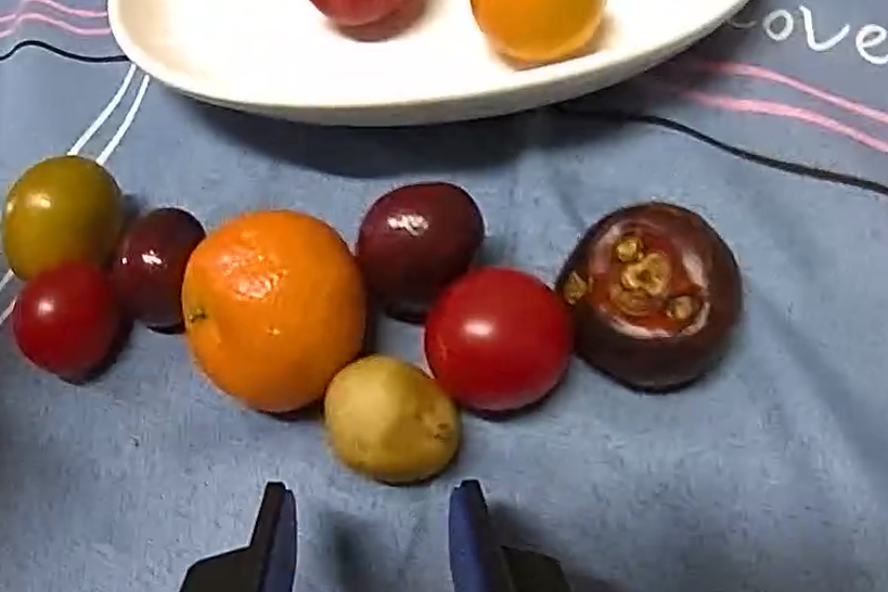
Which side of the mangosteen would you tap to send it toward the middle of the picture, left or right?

right

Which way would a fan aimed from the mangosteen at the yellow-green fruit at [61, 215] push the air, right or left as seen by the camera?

left

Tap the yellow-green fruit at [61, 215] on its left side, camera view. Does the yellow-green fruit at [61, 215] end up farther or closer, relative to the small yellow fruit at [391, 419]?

closer

